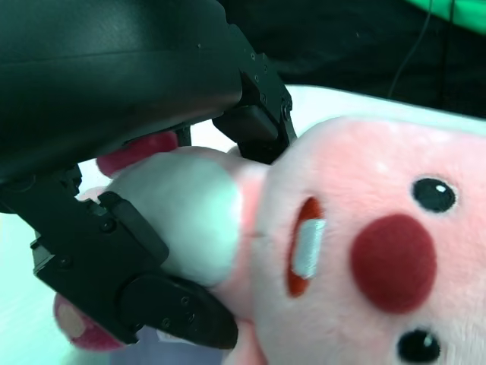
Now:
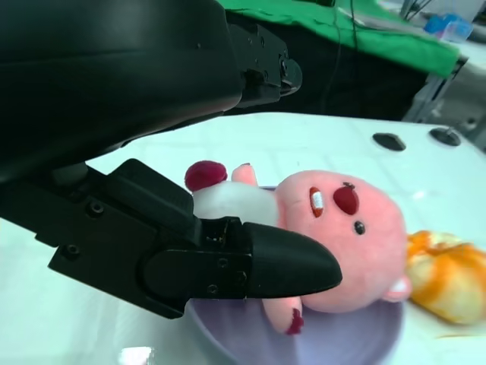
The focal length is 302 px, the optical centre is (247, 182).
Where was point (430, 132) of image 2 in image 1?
out of view
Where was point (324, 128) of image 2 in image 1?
[381, 114]
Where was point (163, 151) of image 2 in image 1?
hidden
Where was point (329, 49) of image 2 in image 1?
[413, 18]
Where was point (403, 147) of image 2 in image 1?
out of view
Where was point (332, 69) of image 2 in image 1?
[412, 44]
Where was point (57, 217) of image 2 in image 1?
on the gripper
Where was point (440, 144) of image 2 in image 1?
out of view
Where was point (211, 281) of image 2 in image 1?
on the gripper
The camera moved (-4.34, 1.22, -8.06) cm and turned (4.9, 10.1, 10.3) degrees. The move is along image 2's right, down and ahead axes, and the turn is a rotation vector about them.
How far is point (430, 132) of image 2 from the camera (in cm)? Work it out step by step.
In image 1: out of view, so can't triangulate
Depth: about 61.2 cm
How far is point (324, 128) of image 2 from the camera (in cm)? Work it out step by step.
In image 1: (381, 114)
Lens distortion: small
Without the rotation = (381, 114) rotated by (-4.9, -10.1, -10.3) degrees = (309, 127)
Disparity in x = 309 - 324 = -15 px
Pixels from centre = 309 - 247 = 62 px
Depth = (focal length * move right - pixels from centre * move ahead) / disparity = (302 * (-4.34) - 62 * (-8.06)) / (-15) = (-1310.68 - (-499.72)) / (-15) = -810.96 / (-15) = 54.1 cm
